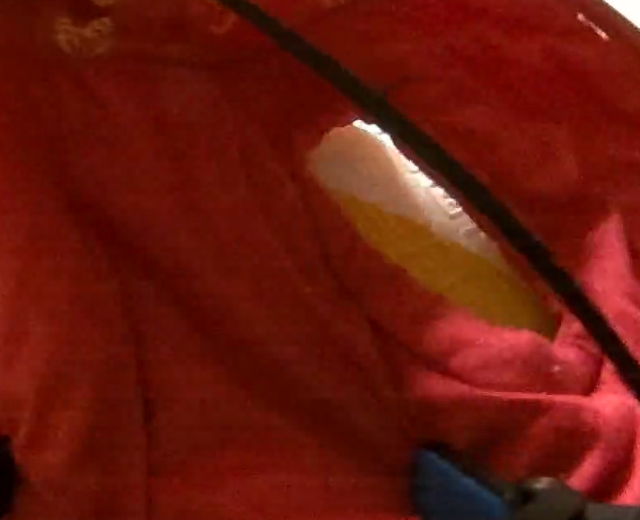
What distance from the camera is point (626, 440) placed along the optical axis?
14.6cm

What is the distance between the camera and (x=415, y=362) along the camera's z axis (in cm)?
16.7

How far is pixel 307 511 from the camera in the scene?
13.7 centimetres

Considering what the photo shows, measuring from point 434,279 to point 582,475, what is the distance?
8.4 cm

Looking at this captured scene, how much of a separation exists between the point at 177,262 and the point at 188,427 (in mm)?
44

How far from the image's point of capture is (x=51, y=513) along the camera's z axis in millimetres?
123

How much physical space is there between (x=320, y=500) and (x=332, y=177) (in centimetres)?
12.5

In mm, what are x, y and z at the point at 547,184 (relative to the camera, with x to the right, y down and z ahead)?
(80, -27, 201)

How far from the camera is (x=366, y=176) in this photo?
0.23 meters

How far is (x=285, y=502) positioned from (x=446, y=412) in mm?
47

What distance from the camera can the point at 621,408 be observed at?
150 millimetres

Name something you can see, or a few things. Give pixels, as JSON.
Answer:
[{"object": "garment", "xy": [82, 222]}, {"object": "black cable", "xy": [378, 107]}]

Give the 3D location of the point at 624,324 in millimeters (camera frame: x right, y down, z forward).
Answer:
(96, 18, 172)

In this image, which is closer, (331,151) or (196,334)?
(196,334)

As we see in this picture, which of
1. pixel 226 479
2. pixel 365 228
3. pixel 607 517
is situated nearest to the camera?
pixel 607 517

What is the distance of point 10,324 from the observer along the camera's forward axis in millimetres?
135

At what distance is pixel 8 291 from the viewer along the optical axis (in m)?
0.14

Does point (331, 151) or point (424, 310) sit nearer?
point (424, 310)
